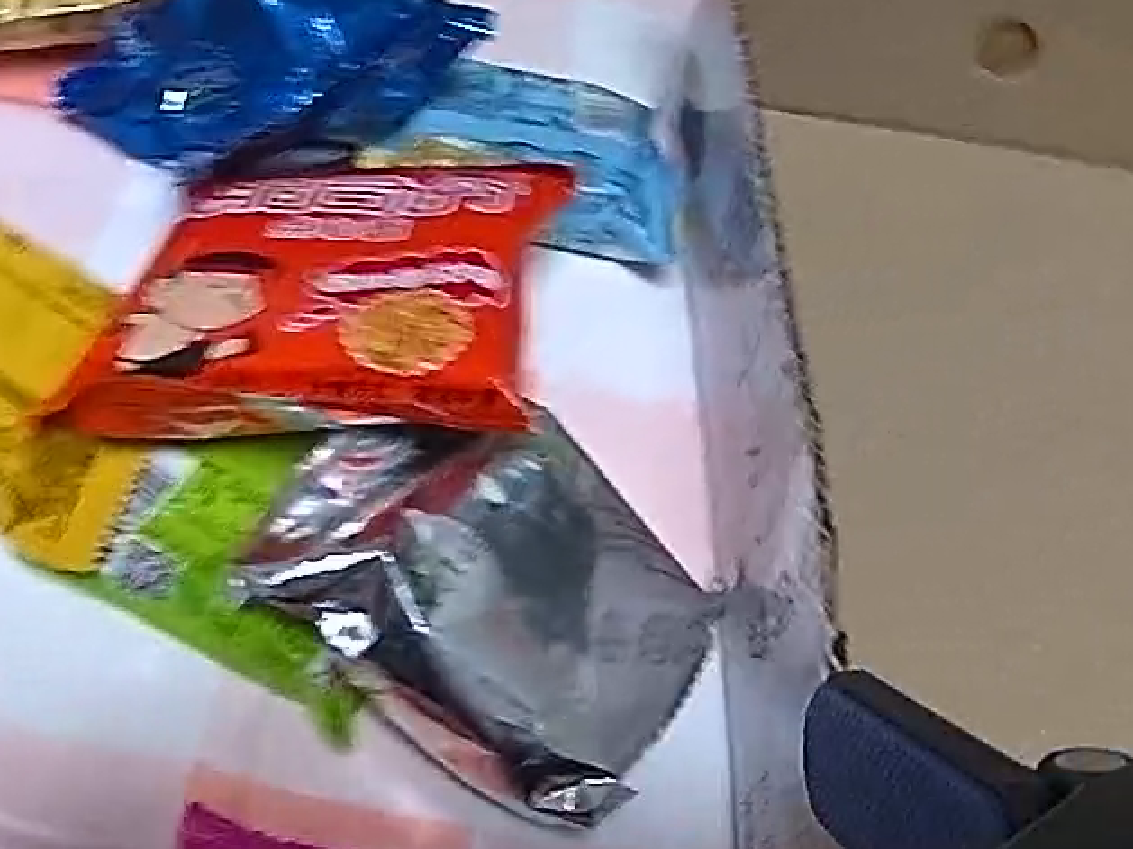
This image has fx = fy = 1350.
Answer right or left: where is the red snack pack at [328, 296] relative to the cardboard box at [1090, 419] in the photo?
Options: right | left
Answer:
left
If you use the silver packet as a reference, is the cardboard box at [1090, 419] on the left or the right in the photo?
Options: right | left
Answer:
right
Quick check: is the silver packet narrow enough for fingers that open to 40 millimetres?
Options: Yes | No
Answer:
No
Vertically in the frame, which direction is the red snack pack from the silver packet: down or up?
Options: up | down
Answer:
up
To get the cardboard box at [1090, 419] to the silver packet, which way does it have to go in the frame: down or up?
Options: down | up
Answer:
down
